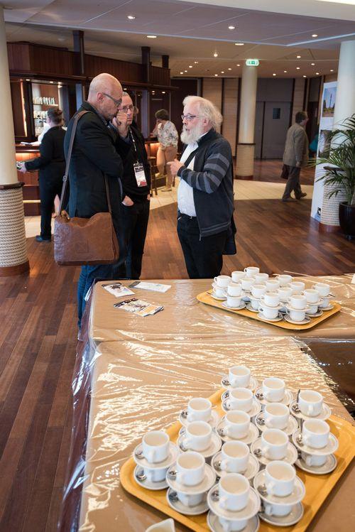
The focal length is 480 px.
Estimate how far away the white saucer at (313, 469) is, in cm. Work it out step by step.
Endpoints: (295, 465), (337, 463)
Physical size ≈ 9.9 cm
Size in the image = sqrt((337 - 295)^2 + (465 - 463)^2) = 42 px
Distance from the camera = focal length * physical size / size in the image = 480 * 9.9 / 42 = 113.1 cm
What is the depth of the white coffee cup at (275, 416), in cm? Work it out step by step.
Endpoints: (276, 402), (276, 429)
Physical size ≈ 6.7 cm
Size in the image = 429 - 402 = 27 px
Distance from the camera = focal length * physical size / size in the image = 480 * 6.7 / 27 = 119.1 cm
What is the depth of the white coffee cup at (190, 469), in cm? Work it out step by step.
Endpoints: (190, 451), (190, 486)
Physical size ≈ 7.7 cm
Size in the image = 486 - 451 = 35 px
Distance from the camera = focal length * physical size / size in the image = 480 * 7.7 / 35 = 105.6 cm
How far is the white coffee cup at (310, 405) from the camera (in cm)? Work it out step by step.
Endpoints: (309, 389), (309, 417)
Physical size ≈ 7.4 cm
Size in the image = 417 - 389 = 28 px
Distance from the camera = focal length * physical size / size in the image = 480 * 7.4 / 28 = 126.9 cm
